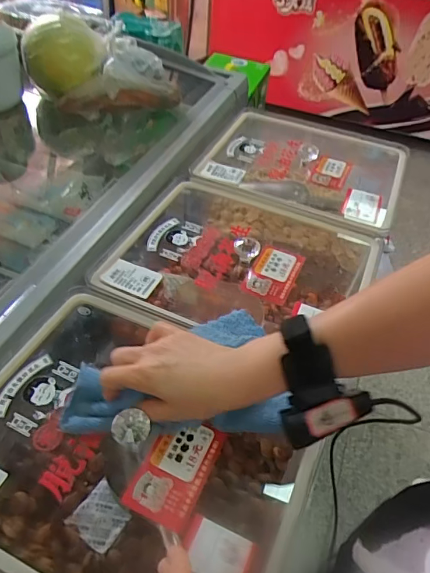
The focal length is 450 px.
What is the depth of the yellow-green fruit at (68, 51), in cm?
86.5
